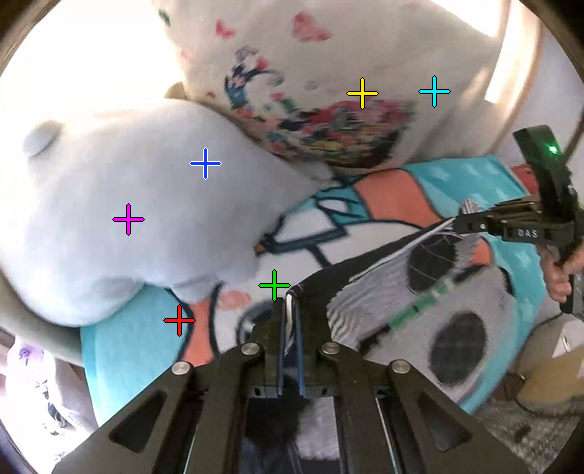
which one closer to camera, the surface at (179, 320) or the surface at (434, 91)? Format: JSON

{"result": "surface at (434, 91)"}

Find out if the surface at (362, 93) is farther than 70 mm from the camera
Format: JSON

{"result": true}

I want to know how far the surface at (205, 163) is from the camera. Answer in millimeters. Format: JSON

{"result_mm": 158}

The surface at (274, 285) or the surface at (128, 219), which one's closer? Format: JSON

{"result": "surface at (128, 219)"}

